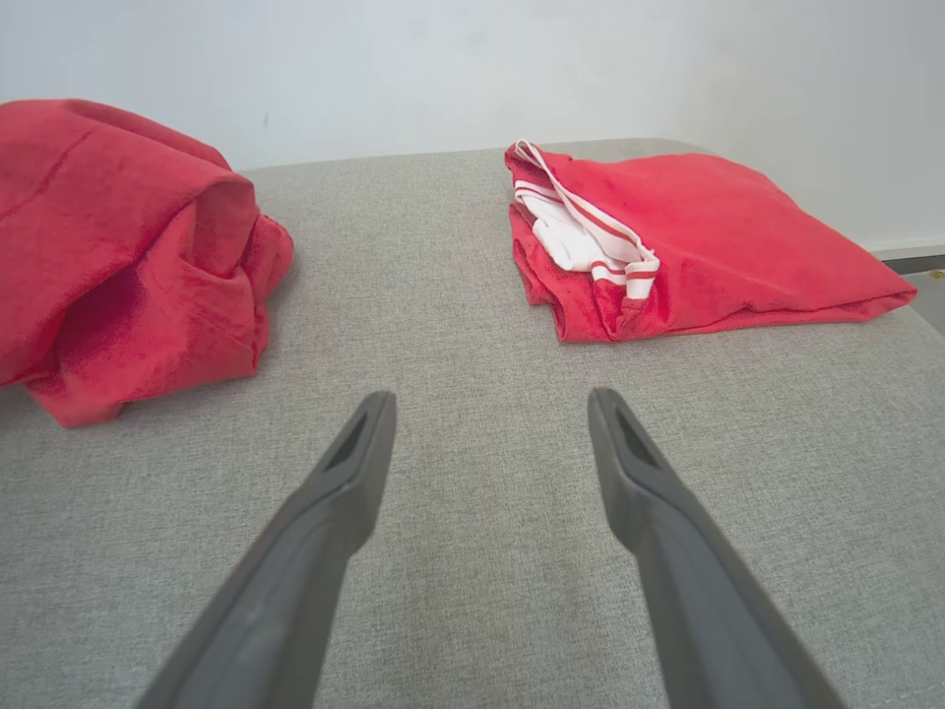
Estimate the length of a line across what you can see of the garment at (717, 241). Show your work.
Actual size ≈ 20.7 cm
Endpoints: (513, 241), (849, 241)
Apparent size = 849 - 513 = 336 px
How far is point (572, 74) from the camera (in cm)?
56.4
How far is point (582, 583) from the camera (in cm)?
17.9
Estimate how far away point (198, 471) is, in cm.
20.1
